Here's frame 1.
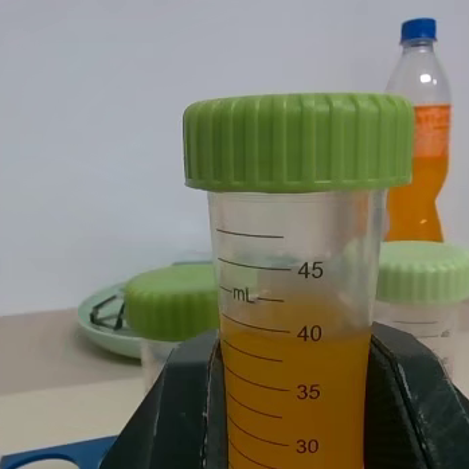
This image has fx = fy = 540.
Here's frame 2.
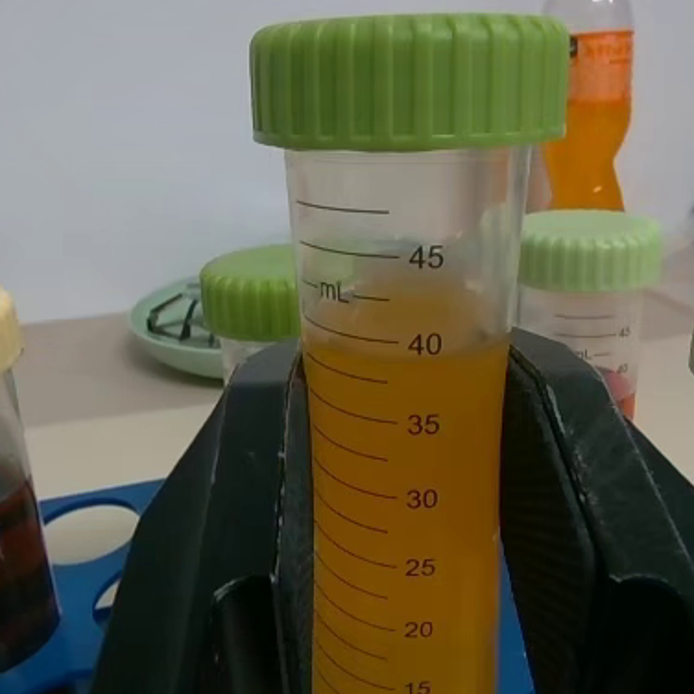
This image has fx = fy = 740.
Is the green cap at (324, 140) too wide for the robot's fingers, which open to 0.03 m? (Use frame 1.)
No
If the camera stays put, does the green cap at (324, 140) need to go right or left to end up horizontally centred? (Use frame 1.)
Left
